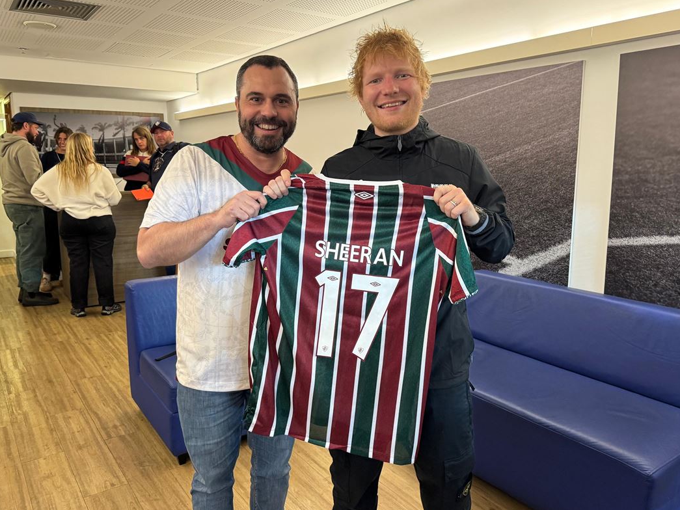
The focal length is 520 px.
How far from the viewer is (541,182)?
3.25m

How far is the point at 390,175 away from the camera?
142 centimetres

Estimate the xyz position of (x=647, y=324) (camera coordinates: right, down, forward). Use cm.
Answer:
(139, 31, 229)

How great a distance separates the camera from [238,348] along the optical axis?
150 centimetres

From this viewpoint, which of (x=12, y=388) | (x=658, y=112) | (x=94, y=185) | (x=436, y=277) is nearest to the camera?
(x=436, y=277)

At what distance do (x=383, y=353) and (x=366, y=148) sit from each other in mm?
576

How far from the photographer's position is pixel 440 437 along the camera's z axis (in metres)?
1.31

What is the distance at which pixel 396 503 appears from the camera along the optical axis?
230 centimetres

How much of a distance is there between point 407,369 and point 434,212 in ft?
1.34

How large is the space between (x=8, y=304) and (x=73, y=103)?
3.51 m

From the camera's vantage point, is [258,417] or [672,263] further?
[672,263]

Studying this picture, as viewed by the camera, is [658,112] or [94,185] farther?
[94,185]

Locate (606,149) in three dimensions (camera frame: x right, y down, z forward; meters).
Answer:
(1.52, -0.60, 2.90)

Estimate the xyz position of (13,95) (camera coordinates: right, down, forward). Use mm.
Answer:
(-4529, -2224, 7321)

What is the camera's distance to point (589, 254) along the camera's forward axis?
9.93 ft

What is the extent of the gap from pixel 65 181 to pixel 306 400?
4.17 metres

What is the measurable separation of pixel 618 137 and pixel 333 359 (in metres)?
2.31

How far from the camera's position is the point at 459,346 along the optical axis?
1.31 meters

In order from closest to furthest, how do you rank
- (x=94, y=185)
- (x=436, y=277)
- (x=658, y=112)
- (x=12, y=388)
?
1. (x=436, y=277)
2. (x=658, y=112)
3. (x=12, y=388)
4. (x=94, y=185)

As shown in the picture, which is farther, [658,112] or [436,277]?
[658,112]

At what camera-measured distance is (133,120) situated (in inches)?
330

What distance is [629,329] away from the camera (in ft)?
7.72

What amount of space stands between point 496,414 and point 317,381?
46.1 inches
